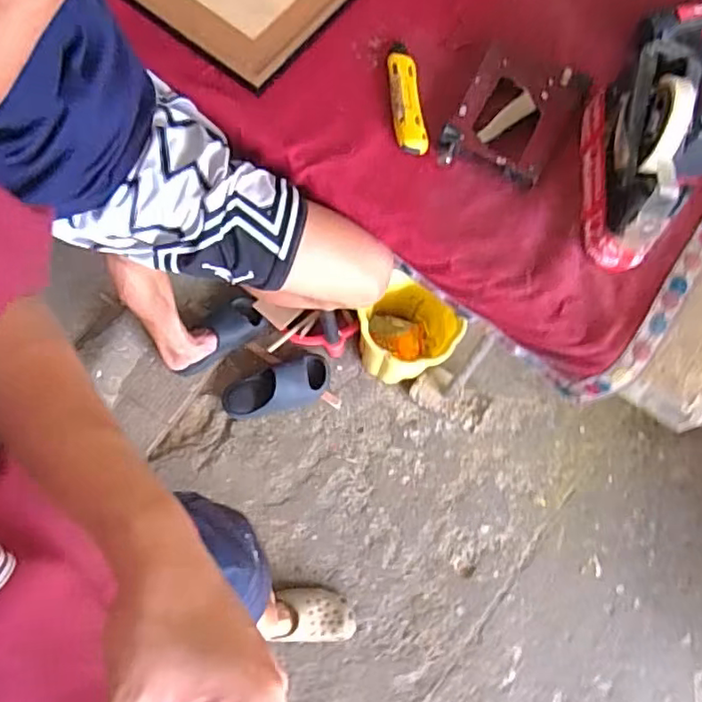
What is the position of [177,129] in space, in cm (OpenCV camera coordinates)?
(-19.5, -24.7, 69.7)

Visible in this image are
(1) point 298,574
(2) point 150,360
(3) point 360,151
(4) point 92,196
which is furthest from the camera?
(2) point 150,360

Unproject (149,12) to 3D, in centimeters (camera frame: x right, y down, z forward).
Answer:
(-24.5, -40.8, 76.7)

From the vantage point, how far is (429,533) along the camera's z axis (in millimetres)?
1314

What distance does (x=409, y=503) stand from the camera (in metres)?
1.337

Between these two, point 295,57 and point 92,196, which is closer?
point 92,196

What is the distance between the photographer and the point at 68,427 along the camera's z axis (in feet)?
0.999

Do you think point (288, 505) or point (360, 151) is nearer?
point (360, 151)

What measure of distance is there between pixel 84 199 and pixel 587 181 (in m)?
0.558

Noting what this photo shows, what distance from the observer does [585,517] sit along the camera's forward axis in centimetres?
133.7

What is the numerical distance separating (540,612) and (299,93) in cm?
111.6

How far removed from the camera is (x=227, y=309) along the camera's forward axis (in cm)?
141.0

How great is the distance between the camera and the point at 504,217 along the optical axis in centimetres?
70.8

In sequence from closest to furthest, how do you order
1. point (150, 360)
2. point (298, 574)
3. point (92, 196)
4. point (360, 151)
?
point (92, 196) < point (360, 151) < point (298, 574) < point (150, 360)

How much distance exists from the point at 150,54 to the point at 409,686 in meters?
1.203

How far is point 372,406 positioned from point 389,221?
744 millimetres

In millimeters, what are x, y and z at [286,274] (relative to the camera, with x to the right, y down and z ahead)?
(-75, -86, 701)

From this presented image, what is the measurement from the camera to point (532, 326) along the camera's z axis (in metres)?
0.686

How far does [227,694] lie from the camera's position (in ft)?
0.783

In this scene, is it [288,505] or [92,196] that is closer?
[92,196]

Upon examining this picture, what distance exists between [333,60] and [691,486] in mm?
1208

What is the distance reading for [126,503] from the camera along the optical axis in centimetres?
27.8

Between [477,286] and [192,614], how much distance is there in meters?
0.520
